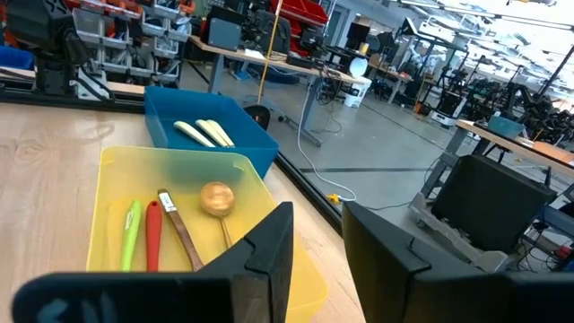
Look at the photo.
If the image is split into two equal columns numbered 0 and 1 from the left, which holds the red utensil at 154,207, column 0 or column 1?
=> column 0
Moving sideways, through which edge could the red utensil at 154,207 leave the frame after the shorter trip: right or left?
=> left
